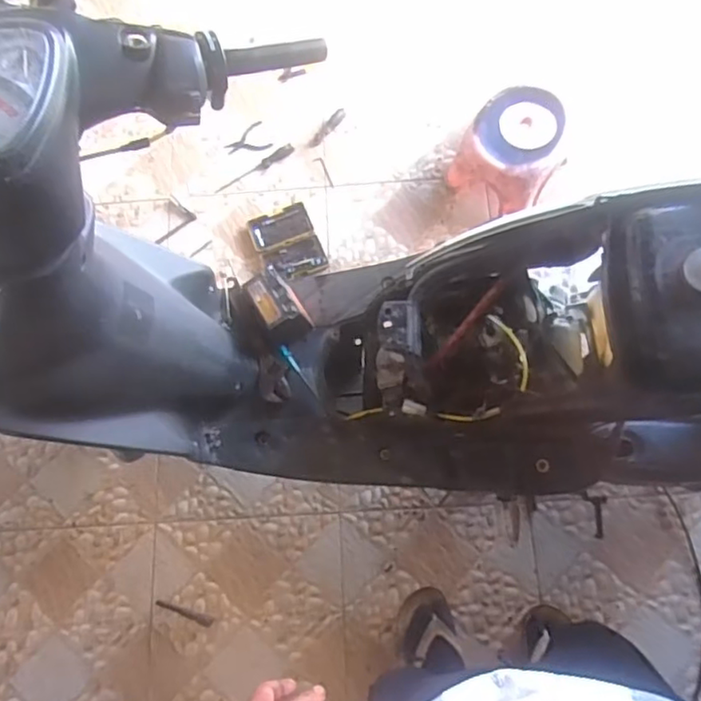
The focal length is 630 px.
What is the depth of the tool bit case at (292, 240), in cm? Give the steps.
Opposite edges: (285, 207), (310, 274)
Physical size across the line of sight ≈ 17.6 cm
Size in pixels = √((310 - 285)² + (274 - 207)²) = 72 px
Distance = focal length × physical size / size in pixels = 630 × 17.6 / 72 = 154.0 cm
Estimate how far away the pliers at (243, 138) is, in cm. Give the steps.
Opposite edges: (224, 146), (272, 143)
Physical size across the line of sight ≈ 12.8 cm
Size in pixels = √((272 - 224)² + (146 - 143)²) = 48 px
Distance = focal length × physical size / size in pixels = 630 × 12.8 / 48 = 168.0 cm
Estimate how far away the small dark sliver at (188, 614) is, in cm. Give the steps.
Opposite edges: (155, 603), (213, 623)
Physical size across the line of sight ≈ 13.0 cm
Size in pixels = √((213 - 155)² + (623 - 603)²) = 61 px
Distance = focal length × physical size / size in pixels = 630 × 13.0 / 61 = 134.3 cm
